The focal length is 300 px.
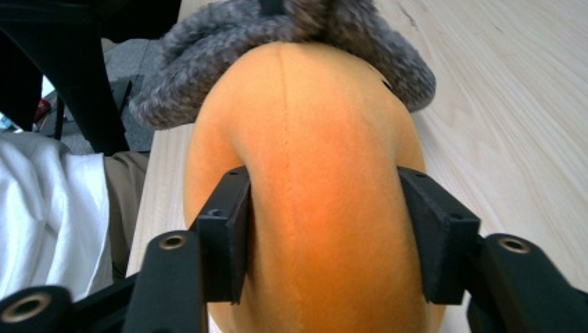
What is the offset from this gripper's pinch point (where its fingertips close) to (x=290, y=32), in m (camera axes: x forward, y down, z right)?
(0.006, -0.059, -0.010)

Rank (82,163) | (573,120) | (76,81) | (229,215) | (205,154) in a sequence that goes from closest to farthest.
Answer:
(229,215)
(205,154)
(573,120)
(82,163)
(76,81)

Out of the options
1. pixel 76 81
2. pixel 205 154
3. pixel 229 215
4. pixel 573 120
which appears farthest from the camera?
pixel 76 81

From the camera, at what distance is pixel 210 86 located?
0.145 m

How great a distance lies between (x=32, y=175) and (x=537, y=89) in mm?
450

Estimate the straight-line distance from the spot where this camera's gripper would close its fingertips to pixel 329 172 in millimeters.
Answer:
36

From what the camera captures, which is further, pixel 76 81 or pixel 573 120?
pixel 76 81

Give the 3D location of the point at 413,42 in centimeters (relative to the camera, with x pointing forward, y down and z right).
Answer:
(30.7, -12.7, 12.3)

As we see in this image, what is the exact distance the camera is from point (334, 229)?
74 mm

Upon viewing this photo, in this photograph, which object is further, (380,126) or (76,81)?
(76,81)

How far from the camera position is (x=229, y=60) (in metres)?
0.135

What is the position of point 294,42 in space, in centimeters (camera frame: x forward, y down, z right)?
(12.0, -4.9, 0.0)

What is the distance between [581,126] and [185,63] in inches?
11.19

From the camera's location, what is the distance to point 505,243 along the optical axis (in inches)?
2.61

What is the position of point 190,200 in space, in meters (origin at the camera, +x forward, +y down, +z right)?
(0.118, 0.013, -0.040)

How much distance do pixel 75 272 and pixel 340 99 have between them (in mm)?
277

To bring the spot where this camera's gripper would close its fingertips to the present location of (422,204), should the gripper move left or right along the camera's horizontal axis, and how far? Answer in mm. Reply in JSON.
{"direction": "right", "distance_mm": 25}

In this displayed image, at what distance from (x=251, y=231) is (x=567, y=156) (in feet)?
0.807

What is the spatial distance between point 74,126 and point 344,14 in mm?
1376

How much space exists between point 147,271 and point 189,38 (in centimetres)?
12.2

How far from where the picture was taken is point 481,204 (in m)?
0.194

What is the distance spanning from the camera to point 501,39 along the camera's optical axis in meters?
0.302

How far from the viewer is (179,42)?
147 millimetres

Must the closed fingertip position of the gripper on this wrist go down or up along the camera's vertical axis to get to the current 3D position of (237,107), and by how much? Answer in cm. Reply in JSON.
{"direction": "up", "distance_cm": 2.4}

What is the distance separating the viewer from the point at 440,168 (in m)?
0.212

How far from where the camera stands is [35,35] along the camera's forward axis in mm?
329

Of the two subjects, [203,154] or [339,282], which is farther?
[203,154]
